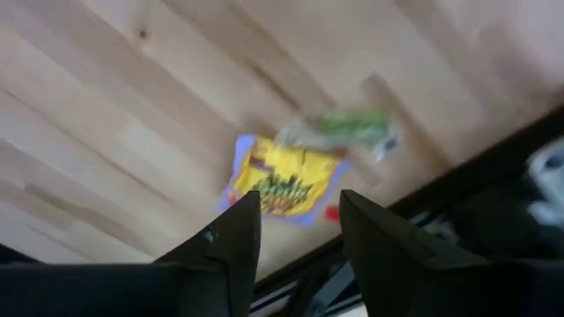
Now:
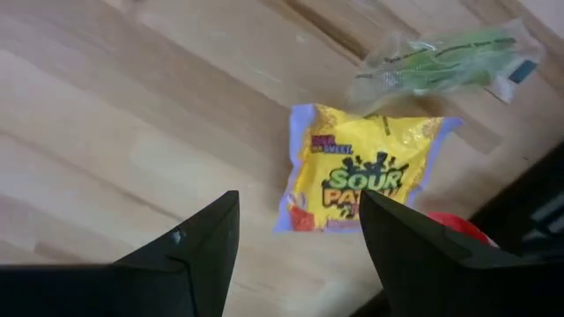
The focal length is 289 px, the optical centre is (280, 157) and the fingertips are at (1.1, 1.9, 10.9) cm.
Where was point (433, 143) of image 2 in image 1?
[331, 175]
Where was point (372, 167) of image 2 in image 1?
[286, 183]
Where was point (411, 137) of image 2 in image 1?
[317, 169]
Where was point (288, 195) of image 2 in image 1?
[229, 188]
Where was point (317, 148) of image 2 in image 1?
[252, 164]
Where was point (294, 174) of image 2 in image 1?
[235, 177]
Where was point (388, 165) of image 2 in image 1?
[297, 184]
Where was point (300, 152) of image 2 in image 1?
[241, 164]
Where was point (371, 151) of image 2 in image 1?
[288, 172]
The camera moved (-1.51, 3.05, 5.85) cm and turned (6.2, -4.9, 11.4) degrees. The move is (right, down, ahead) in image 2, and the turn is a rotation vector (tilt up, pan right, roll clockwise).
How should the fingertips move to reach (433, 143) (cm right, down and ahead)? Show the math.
Same point in image 1: (331, 175)
Lens distortion: small
Without the rotation = (331, 175) rotated by (-6.2, 4.9, -11.4) degrees = (363, 194)
Parallax in x = 363 - 433 = -70 px
Pixels from centre = 363 - 280 = 83 px
Depth = (focal length * move right - pixels from centre * move ahead) / parallax = (289 * (-1.51) - 83 * 5.85) / (-70) = (-436.39 - 485.55) / (-70) = -921.94 / (-70) = 13.2 cm
Right of the camera = (x - centre x) * depth / focal length = (433 - 280) * 13.2 / 289 = 7.0 cm
Down from the camera = (y - centre y) * depth / focal length = (143 - 157) * 13.2 / 289 = -0.6 cm
Offset = (right, down, depth) - fingertips = (7.0, -0.6, 13.2) - (1.1, 1.9, 10.9) = (5.9, -2.5, 2.3) cm
Between the fingers? no
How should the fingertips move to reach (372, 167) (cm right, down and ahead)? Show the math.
Same point in image 1: (286, 183)
Lens distortion: small
Without the rotation = (286, 183) rotated by (-6.2, 4.9, -11.4) degrees = (319, 211)
Parallax in x = 319 - 372 = -53 px
Pixels from centre = 319 - 280 = 39 px
Depth = (focal length * move right - pixels from centre * move ahead) / parallax = (289 * (-1.51) - 39 * 5.85) / (-53) = (-436.39 - 228.15) / (-53) = -664.54 / (-53) = 12.5 cm
Right of the camera = (x - centre x) * depth / focal length = (372 - 280) * 12.5 / 289 = 4.0 cm
Down from the camera = (y - centre y) * depth / focal length = (167 - 157) * 12.5 / 289 = 0.4 cm
Offset = (right, down, depth) - fingertips = (4.0, 0.4, 12.5) - (1.1, 1.9, 10.9) = (2.9, -1.5, 1.6) cm
Between the fingers? no
